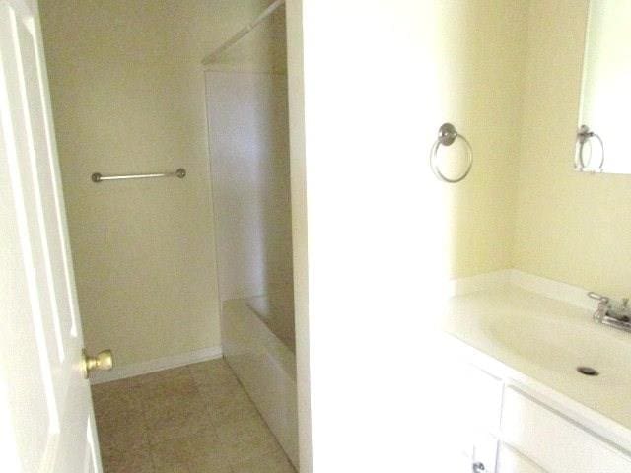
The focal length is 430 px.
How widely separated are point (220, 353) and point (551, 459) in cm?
225

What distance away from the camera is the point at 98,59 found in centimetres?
232

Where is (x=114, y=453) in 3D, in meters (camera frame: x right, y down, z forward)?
(-0.94, 1.02, 2.02)

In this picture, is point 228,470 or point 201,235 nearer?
point 228,470

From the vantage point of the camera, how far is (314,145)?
1274 mm

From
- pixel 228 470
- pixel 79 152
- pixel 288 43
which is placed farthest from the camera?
pixel 79 152

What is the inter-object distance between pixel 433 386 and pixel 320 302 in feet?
1.72

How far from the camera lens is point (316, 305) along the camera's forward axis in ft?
4.53

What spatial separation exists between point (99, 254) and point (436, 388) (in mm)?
1983

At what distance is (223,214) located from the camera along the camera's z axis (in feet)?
9.05

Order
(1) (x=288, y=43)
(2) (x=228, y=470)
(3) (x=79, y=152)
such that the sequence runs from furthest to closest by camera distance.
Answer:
(3) (x=79, y=152) → (2) (x=228, y=470) → (1) (x=288, y=43)

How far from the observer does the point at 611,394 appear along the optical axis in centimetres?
103

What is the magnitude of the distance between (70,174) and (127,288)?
0.72 meters

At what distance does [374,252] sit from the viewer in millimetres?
1447

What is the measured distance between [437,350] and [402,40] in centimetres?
101

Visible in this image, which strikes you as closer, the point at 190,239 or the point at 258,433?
the point at 258,433

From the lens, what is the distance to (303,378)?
149 cm

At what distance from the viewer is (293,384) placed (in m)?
1.85

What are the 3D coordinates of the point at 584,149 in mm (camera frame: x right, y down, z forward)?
(899, -292, 1442)

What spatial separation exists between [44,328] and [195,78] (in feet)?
7.16

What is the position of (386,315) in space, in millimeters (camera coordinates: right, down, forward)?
(250, 278, 1509)

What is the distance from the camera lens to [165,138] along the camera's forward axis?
2.53 metres

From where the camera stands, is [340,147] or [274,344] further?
[274,344]
